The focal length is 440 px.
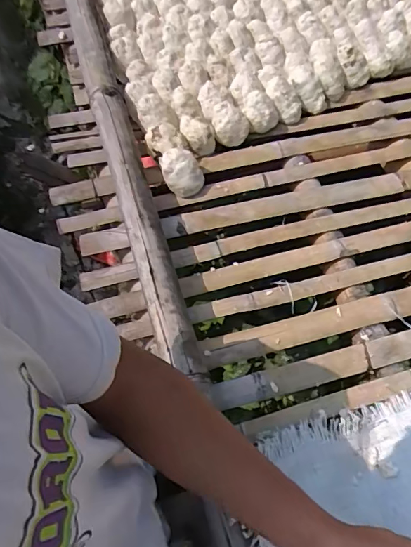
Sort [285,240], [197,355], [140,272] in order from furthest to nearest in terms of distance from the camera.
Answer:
1. [285,240]
2. [140,272]
3. [197,355]

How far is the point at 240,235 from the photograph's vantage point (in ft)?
2.549

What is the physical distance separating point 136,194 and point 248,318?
10.48 inches

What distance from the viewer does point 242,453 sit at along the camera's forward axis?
1.332ft

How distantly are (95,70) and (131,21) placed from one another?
0.202 m

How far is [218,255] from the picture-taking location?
0.763 meters

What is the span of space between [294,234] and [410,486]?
1.400 ft

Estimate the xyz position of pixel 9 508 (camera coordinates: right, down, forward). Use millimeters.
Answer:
(-89, 107, 208)

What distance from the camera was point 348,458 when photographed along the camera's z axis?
22.90 inches

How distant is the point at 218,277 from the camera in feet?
2.430

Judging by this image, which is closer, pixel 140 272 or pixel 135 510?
pixel 135 510

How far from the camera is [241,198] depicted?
0.825m

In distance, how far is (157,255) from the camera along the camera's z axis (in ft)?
2.194

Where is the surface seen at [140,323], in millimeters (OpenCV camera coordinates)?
(-102, 79, 708)

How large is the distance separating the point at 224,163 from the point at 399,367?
1.598 ft

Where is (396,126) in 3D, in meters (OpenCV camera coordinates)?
(0.406, -0.313, 0.909)

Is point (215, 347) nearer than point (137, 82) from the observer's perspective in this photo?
Yes

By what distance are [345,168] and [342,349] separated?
378 millimetres

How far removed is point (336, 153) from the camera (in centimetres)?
87.8

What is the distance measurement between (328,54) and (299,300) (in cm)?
55.9

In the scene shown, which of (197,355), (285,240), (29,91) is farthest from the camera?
(29,91)

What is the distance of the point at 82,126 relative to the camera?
916 millimetres

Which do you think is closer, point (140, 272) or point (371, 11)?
point (140, 272)
